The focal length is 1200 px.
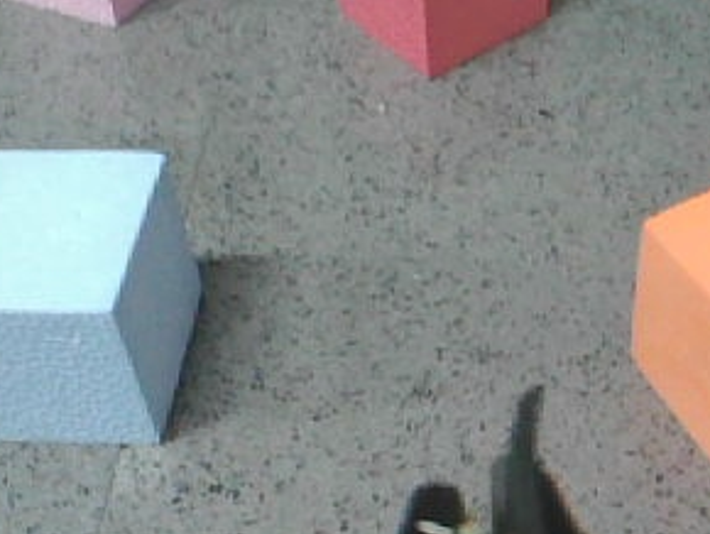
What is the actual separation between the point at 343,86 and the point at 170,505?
0.18m

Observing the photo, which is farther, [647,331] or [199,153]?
[199,153]

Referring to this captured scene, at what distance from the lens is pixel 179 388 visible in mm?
364

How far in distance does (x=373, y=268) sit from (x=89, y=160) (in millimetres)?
95

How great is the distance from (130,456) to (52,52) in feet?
0.66

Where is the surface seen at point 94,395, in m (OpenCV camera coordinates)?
(-0.070, 0.035, 0.336)

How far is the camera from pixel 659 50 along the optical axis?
456mm

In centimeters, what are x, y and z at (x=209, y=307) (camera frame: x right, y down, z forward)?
(-4.5, 1.3, 38.5)

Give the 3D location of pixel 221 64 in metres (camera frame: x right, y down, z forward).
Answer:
(-0.051, -0.078, 0.471)

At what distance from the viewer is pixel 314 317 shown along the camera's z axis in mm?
377

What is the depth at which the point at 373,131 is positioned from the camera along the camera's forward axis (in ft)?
1.43

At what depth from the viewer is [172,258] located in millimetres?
356

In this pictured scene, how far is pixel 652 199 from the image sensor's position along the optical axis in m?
0.40

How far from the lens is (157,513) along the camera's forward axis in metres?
0.34

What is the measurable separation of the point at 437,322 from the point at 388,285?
2.3 cm

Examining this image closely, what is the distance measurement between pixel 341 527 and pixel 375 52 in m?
0.21

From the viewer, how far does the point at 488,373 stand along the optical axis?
35.5 centimetres

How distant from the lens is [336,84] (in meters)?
0.46

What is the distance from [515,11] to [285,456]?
209 millimetres
